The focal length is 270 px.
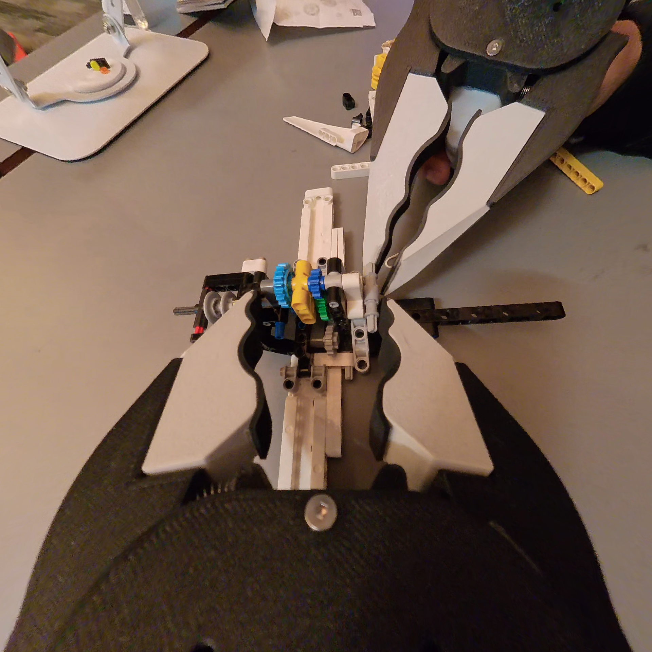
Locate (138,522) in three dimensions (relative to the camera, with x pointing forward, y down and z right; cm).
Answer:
(5.2, 3.7, -3.6)

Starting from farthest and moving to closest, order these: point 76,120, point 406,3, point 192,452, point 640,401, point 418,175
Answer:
point 406,3 > point 76,120 > point 418,175 > point 640,401 > point 192,452

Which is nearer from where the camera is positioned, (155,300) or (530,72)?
(530,72)

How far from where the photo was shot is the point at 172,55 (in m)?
0.324

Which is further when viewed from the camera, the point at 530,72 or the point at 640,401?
the point at 640,401

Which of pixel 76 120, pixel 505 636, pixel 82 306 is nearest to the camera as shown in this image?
pixel 505 636

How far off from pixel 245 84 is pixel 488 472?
0.401 metres

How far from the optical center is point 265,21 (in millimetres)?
321

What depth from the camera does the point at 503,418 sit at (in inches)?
2.86

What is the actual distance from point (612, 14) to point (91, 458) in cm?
22.5

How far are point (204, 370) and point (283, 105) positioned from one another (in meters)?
0.310

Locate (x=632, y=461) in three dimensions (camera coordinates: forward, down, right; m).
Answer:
(0.142, 0.070, 0.159)

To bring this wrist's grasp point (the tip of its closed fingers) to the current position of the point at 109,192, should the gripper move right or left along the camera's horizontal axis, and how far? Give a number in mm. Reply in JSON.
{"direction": "left", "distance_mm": 192}

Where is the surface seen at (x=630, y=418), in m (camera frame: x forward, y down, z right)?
(0.150, 0.051, 0.167)

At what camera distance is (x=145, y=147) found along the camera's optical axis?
0.266 m

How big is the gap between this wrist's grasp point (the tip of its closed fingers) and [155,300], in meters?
0.131

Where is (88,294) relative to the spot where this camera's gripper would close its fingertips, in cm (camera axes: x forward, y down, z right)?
(4.9, -0.8, -17.5)

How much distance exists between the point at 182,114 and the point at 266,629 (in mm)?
385

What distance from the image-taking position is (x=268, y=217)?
223 millimetres

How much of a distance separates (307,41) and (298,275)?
0.373m

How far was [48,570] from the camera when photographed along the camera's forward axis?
4.6 cm

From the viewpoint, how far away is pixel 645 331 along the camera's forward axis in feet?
0.552

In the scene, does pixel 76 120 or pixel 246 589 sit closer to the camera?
pixel 246 589

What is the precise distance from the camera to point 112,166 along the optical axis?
257mm

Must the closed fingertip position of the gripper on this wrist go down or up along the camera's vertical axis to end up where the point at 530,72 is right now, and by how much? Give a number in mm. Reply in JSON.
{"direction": "up", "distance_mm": 94}

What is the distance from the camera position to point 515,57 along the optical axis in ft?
0.378
